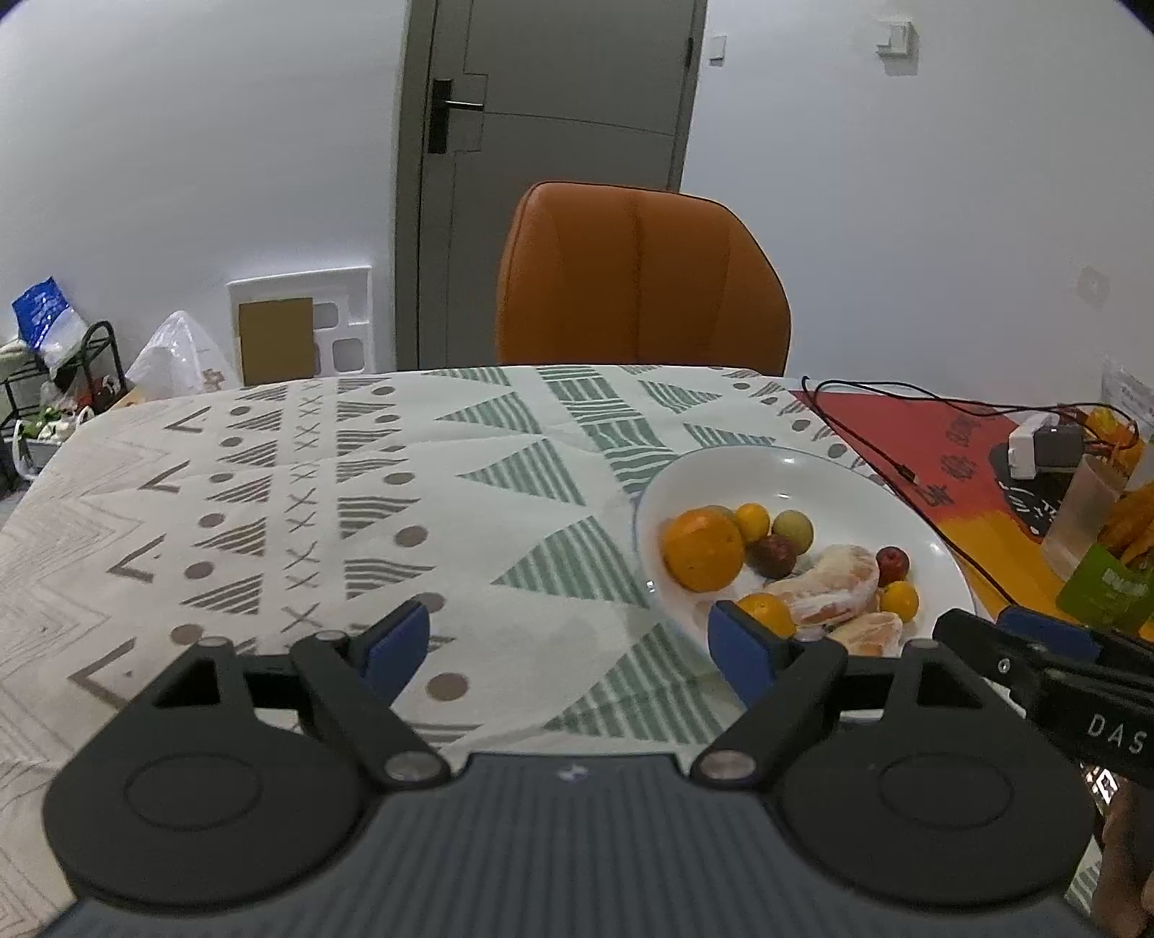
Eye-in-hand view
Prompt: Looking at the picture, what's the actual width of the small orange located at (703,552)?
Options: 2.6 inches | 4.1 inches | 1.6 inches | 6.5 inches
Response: 1.6 inches

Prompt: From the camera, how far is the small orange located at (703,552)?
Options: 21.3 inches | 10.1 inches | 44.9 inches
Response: 10.1 inches

